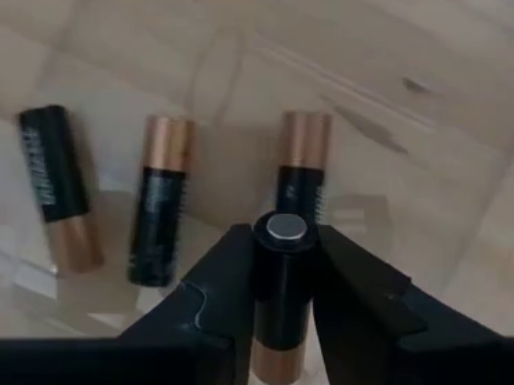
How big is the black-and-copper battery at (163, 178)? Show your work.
Physical span ~ 4.8 cm
Edges: (148, 286), (172, 118)
Span in pixels = sqrt((172 - 148)**2 + (286 - 118)**2) = 170 px
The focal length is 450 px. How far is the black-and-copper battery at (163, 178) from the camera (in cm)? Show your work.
Depth = focal length * physical span / span in pixels = 450 * 4.8 / 170 = 12.7 cm
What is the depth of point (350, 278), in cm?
7.7
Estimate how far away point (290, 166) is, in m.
0.126
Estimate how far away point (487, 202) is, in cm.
14.3
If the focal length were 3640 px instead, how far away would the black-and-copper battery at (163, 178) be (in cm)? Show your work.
Depth = focal length * physical span / span in pixels = 3640 * 4.8 / 170 = 102.8 cm
